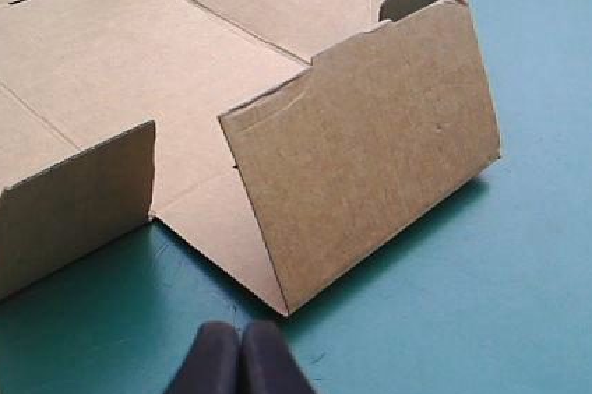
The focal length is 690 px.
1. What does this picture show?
A brown cardboard box, partly unfolded with its flaps raised, lies on a blue-green surface in front of two dark gripper fingers.
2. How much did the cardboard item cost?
Can't tell from the photo
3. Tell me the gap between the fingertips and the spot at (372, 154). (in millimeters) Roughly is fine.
About 232 millimetres straight-line.
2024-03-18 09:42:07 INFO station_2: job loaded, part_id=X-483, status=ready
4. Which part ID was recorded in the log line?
X-483
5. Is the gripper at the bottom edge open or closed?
Closed
